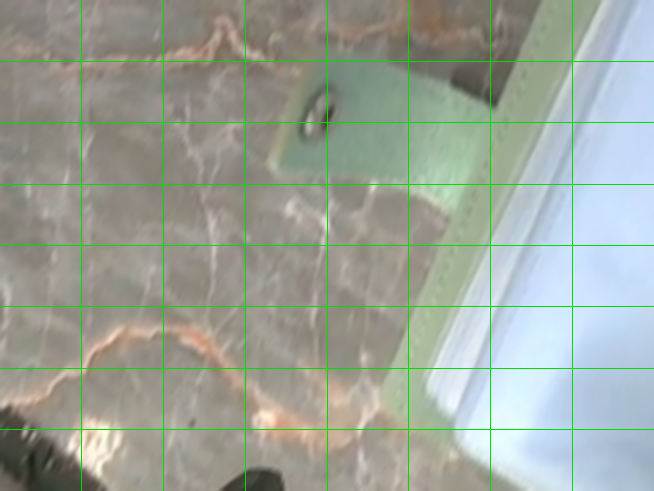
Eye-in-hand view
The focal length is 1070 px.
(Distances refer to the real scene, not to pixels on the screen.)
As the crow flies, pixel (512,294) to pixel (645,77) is 0.04 m.
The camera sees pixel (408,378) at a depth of 0.21 m.
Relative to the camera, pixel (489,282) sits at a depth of 0.20 m.
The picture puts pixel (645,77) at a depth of 0.18 m.
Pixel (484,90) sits 0.20 m from the camera.
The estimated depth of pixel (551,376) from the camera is 0.19 m.
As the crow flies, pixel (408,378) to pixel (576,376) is 0.04 m.
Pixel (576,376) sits 0.19 m from the camera.
